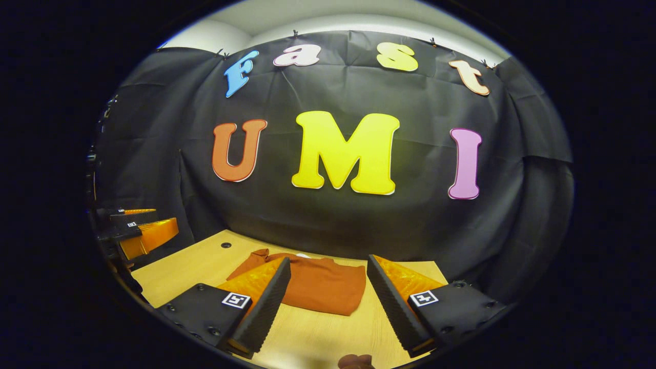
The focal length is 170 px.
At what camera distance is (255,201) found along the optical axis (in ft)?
2.15

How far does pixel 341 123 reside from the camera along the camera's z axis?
0.56m

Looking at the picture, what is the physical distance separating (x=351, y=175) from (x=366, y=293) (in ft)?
1.55

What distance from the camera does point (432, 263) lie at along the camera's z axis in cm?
57.2

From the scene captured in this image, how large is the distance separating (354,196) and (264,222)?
1.358ft

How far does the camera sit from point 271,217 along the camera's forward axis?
0.66m

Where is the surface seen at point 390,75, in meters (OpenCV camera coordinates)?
(0.260, -0.542, 0.497)

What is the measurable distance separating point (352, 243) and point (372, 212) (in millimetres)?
181

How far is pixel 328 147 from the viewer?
566 millimetres

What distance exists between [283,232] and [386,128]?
64.0 centimetres

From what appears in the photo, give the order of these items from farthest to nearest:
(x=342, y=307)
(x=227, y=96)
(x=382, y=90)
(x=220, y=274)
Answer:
1. (x=227, y=96)
2. (x=382, y=90)
3. (x=220, y=274)
4. (x=342, y=307)

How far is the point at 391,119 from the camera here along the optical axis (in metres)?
0.52

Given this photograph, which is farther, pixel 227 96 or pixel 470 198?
pixel 227 96

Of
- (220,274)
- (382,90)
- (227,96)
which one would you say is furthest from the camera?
(227,96)

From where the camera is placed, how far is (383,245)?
24.60 inches

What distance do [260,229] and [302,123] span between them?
56.7cm

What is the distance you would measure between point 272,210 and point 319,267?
325 millimetres

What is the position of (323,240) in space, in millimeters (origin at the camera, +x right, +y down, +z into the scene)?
(-22, 247, 665)

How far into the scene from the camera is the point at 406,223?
57.4 cm

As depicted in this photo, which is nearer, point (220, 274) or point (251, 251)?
point (220, 274)

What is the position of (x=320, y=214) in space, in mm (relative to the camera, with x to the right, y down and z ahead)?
(-34, 115, 622)

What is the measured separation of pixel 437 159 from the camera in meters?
0.51

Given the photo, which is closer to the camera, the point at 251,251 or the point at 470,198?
the point at 470,198
